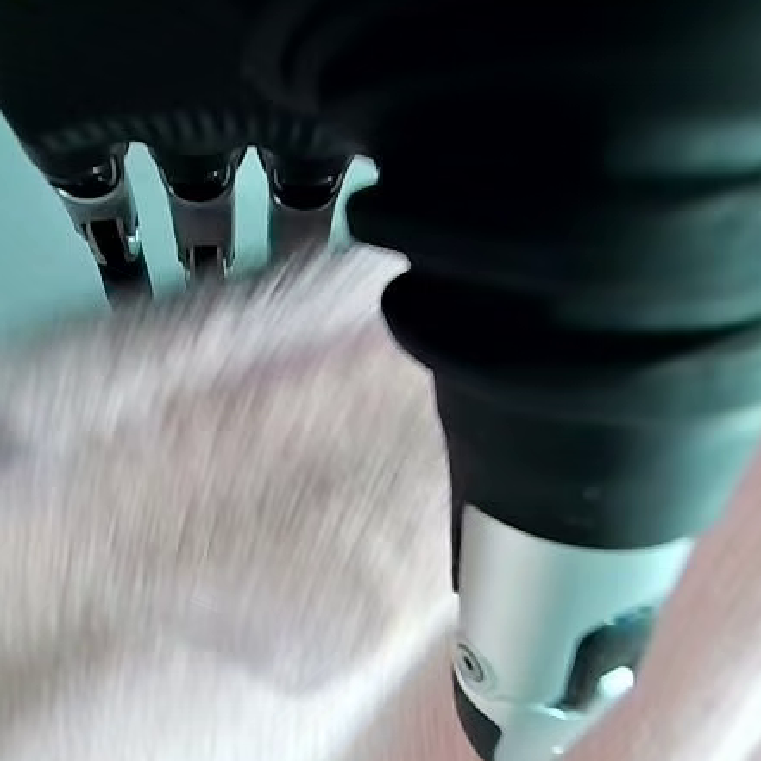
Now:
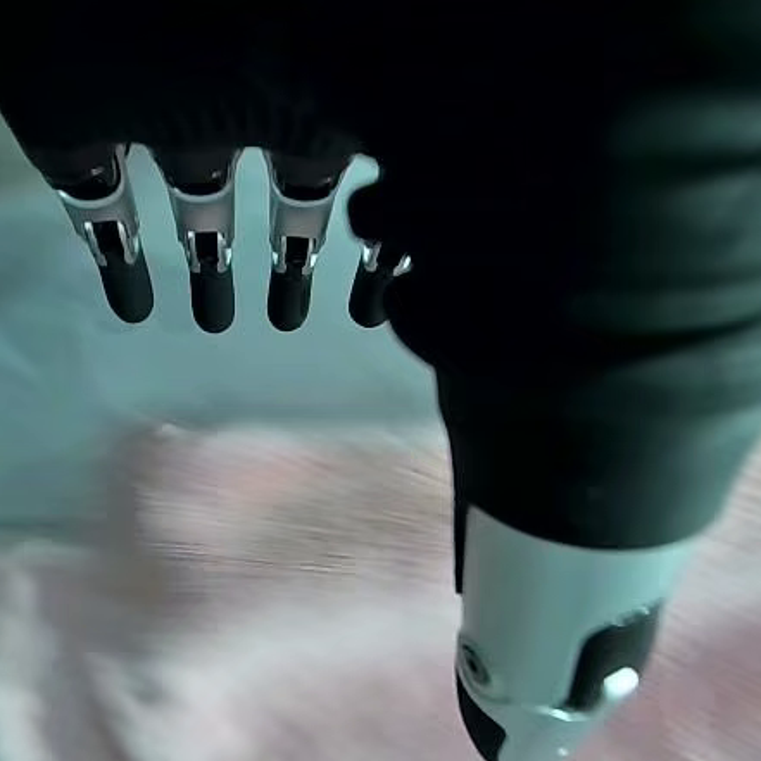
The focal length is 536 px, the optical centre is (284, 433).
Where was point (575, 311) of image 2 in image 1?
on the gripper
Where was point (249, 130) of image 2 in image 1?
on the gripper
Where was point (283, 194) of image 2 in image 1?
on the gripper
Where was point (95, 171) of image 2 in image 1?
on the gripper
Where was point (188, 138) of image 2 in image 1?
on the gripper
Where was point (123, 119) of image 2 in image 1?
on the gripper
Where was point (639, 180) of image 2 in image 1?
on the gripper
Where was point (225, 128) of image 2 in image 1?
on the gripper
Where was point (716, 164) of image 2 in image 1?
on the gripper
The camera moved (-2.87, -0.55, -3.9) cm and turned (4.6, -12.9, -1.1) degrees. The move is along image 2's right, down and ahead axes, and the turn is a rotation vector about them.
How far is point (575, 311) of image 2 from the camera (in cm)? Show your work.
Match in image 1: it moves with the camera, so can't triangulate
Depth ~ 5.3 cm
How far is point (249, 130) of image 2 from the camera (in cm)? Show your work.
Match in image 1: it moves with the camera, so can't triangulate
Depth ~ 7.3 cm
